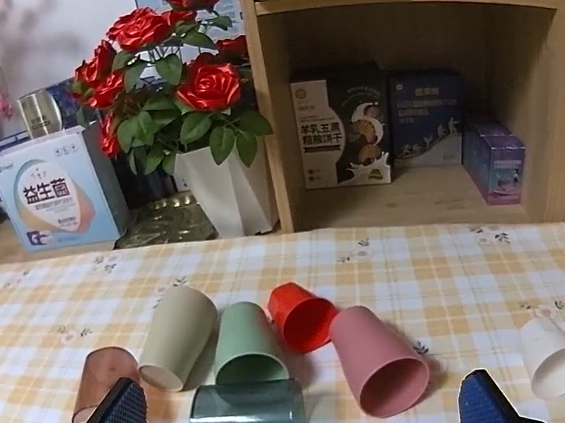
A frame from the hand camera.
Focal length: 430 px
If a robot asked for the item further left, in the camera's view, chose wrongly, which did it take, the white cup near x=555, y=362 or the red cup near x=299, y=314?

the white cup

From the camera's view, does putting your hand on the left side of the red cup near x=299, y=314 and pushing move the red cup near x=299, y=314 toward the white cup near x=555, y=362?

yes

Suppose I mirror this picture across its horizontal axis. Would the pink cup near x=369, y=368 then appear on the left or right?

right

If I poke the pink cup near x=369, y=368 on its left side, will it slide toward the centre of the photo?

no

